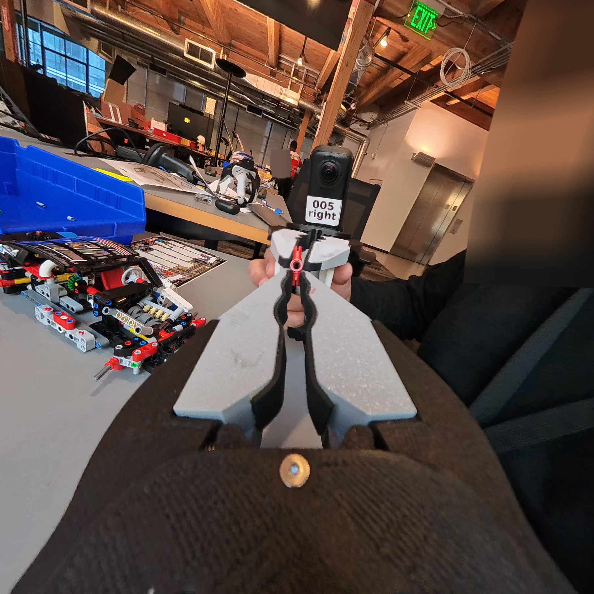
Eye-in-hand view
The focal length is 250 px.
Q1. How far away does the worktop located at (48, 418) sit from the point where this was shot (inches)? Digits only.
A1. 6.9

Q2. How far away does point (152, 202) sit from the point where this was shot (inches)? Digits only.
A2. 20.8

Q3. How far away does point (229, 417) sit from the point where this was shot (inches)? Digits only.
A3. 2.5

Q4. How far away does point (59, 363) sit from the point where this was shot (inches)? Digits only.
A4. 8.4

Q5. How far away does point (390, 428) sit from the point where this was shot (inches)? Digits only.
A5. 2.4

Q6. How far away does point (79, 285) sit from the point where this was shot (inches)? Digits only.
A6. 10.3

